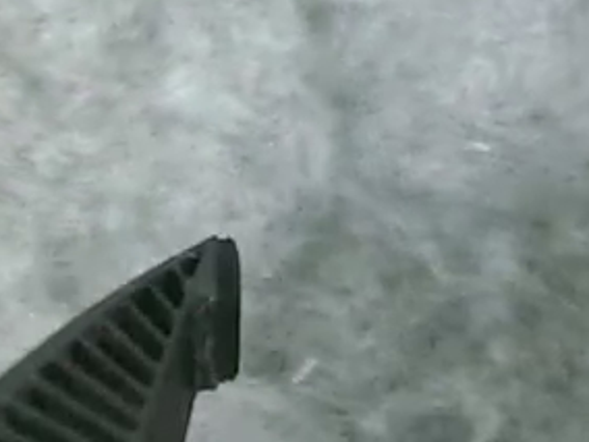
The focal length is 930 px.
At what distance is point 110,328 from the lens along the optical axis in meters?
0.107

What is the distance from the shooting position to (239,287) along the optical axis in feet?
0.423

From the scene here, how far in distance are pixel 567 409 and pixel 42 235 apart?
7.8cm

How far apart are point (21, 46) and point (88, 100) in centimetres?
1.3

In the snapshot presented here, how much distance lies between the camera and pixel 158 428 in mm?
102

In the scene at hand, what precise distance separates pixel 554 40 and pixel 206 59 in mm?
51

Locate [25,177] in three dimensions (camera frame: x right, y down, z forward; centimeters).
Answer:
(-3.9, -0.6, 13.7)

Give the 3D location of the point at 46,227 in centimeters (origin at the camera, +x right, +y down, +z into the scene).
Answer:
(-3.6, 0.1, 13.7)

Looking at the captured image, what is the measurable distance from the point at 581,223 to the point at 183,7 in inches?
2.57

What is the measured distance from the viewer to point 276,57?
13.4 cm

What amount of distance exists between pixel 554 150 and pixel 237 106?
0.151 feet

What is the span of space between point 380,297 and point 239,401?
0.97 inches

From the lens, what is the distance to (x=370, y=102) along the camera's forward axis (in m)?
0.134

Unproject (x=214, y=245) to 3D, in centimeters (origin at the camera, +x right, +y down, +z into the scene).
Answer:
(-1.0, 0.3, 12.2)

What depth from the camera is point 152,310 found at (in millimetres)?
114

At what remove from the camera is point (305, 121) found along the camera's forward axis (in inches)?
5.29

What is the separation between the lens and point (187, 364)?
112 millimetres

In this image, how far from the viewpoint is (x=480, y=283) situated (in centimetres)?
13.4
